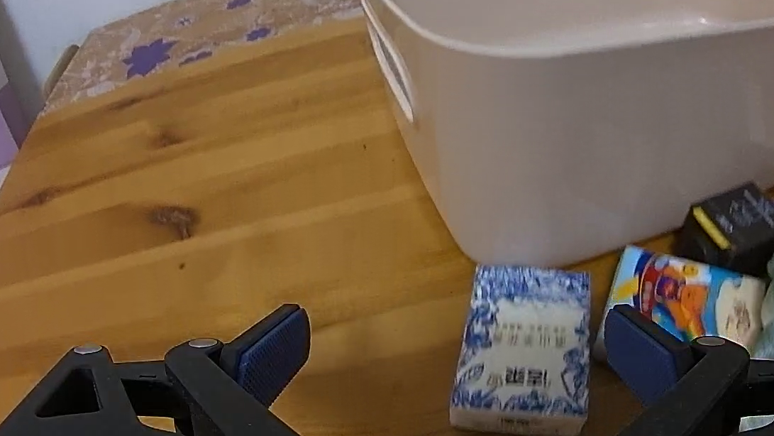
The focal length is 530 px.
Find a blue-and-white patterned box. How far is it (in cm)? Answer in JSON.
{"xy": [524, 360], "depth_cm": 18.1}
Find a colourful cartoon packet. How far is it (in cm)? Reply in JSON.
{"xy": [687, 300], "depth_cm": 19.2}
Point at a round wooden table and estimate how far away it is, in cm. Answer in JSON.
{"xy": [212, 182], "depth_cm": 29.7}
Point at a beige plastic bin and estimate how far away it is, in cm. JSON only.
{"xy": [638, 76], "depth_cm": 15.2}
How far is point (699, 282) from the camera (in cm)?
19.6
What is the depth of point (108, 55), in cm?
46.1
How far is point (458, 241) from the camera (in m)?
0.231
